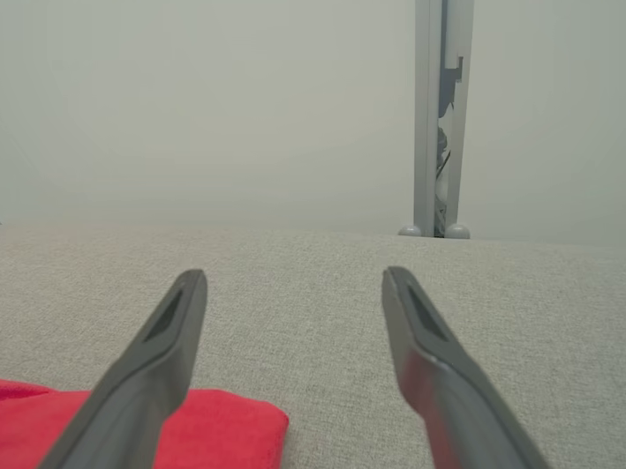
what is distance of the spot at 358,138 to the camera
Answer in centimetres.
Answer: The camera is 69.6 cm from the spot at 358,138.
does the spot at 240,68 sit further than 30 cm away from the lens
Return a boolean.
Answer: True
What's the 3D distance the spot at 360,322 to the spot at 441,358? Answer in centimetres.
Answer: About 24.3 cm.
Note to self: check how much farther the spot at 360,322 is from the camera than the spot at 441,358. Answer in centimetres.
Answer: My estimate is 23.9 cm.
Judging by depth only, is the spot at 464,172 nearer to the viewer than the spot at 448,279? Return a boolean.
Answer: False
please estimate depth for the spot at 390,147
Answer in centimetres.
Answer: Somewhere near 69.3 cm.
